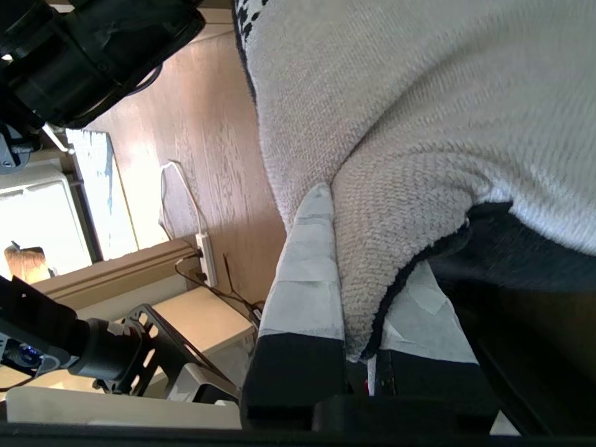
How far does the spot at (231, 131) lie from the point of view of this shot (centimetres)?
About 121.6 cm.
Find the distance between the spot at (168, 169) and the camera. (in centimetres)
About 177.9 cm.
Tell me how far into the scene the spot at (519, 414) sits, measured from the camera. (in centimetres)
About 38.5 cm.
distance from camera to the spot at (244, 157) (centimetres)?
About 120.1 cm.
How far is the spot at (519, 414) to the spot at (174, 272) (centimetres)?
About 149.7 cm.
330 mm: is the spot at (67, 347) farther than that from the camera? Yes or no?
Yes.
